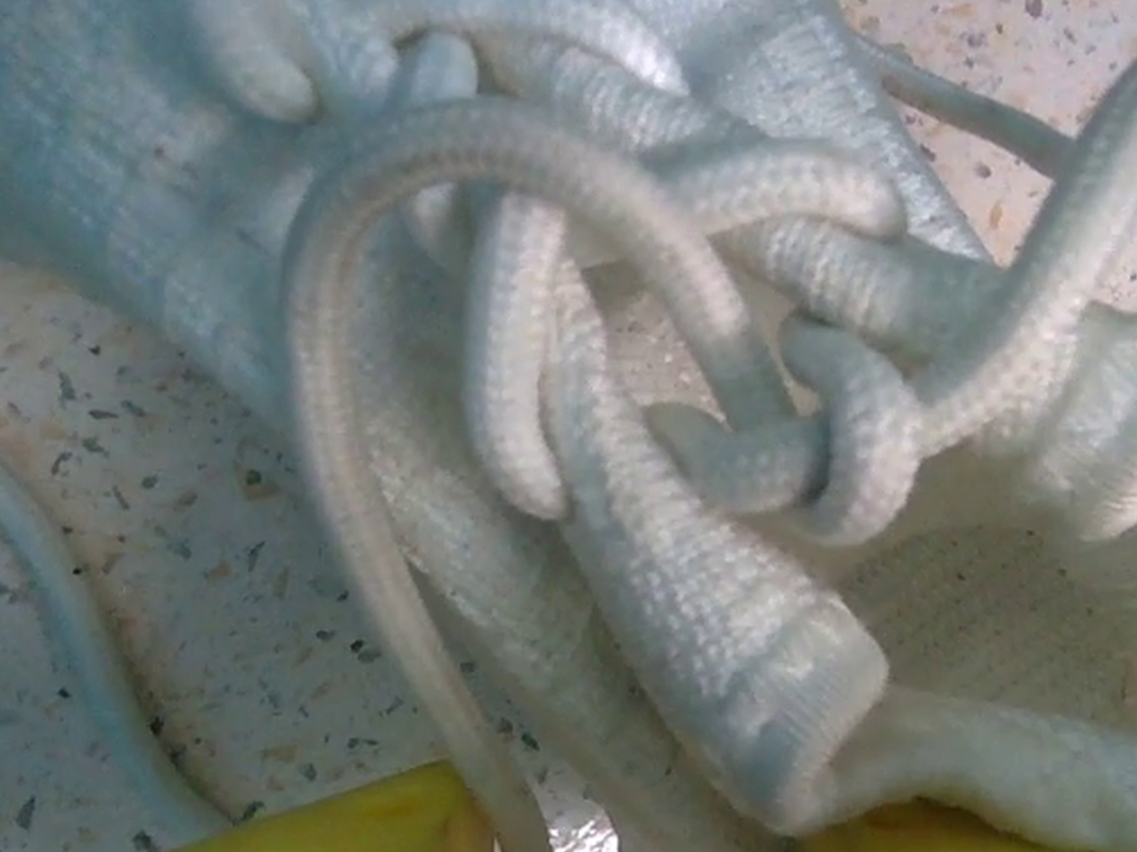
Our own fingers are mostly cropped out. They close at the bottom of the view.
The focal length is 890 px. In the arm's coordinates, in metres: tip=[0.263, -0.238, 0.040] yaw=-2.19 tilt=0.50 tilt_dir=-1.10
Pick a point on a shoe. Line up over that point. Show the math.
Shoe: pixel (1062, 513)
Where the gripper would land: (640, 814)
Error right in the picture ≈ 0.018 m
Error up in the picture ≈ 0.034 m
Picture right, in the arm's axes = (cos(yaw), sin(yaw)) = (cos(-2.19), sin(-2.19)) = (-0.580, -0.814)
Picture up, in the arm's axes = (-sin(yaw), cos(yaw)) = (0.814, -0.580)
Move = error right × picture right + error up × picture up = 0.018 × (-0.580, -0.814) + 0.034 × (0.814, -0.580) = (0.017, -0.034) m
Target = tip + move = (0.263, -0.238) + (0.017, -0.034) = (0.280, -0.272) m
Length of the move = √(0.017² + (-0.034)²) = 0.038 m
Lined up before the move (within 0.02 m)? 0.038 ≥ 0.02, so no
